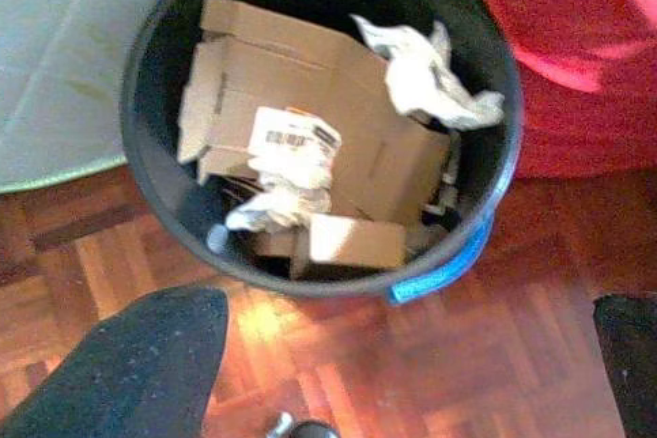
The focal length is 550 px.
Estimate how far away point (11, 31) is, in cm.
42.5
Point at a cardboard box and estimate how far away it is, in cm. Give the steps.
Position in the image: (261, 57)
Opposite edges: (191, 74), (443, 158)
Span in pixels = √((443 - 191)² + (158 - 74)²) = 266 px
Real span ≈ 22.7 cm
Distance from the camera = focal length × real span / span in pixels = 550 × 22.7 / 266 = 46.9 cm
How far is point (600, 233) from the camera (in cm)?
69.2
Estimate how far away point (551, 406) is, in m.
0.66
